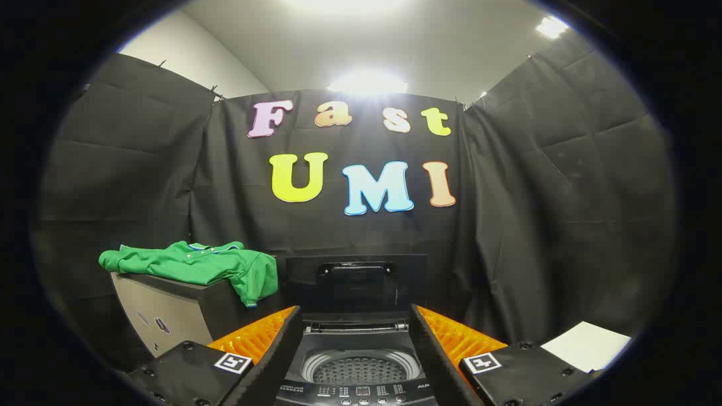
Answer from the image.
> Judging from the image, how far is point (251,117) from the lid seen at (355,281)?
~1320 mm
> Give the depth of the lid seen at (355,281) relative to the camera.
~506 mm
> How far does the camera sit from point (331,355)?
~465 mm
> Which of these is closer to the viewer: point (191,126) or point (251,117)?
point (191,126)
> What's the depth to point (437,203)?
~1165 mm
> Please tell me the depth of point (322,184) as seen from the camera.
~1195 mm
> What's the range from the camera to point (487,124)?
~1131 mm
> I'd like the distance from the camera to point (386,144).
~1239 mm
